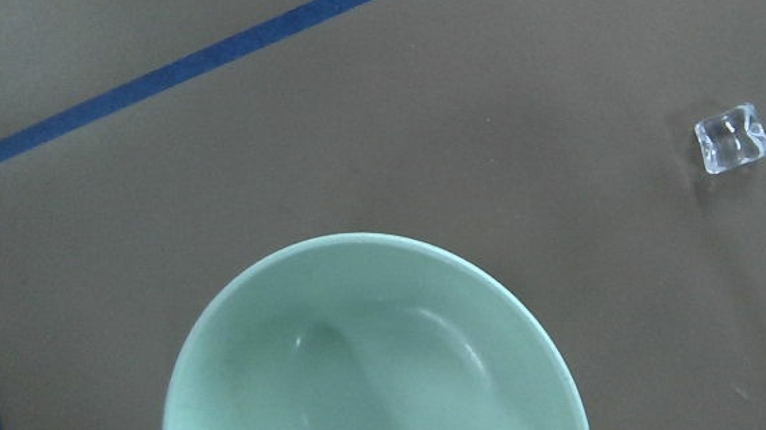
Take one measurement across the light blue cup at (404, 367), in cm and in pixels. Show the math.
Real span ≈ 12.4 cm
Opposite edges: (175, 367), (565, 367)
Span in the image = 565 − 175 = 390 px
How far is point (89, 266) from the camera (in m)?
0.276
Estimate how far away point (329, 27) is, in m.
0.255
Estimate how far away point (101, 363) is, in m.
0.273
